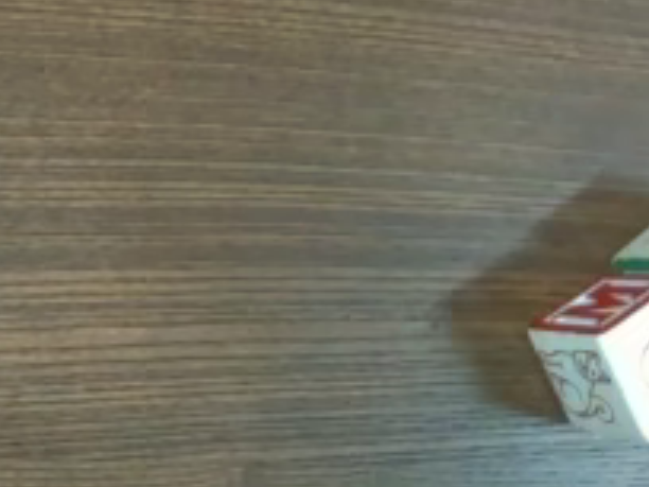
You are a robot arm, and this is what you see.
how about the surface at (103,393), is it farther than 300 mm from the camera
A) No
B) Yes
A) No
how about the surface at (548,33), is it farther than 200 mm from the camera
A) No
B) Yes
B) Yes
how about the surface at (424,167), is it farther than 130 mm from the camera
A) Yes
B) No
A) Yes
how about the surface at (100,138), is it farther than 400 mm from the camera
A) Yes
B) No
B) No
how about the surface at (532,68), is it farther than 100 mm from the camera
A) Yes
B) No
A) Yes
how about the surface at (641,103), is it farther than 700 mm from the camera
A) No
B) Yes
A) No
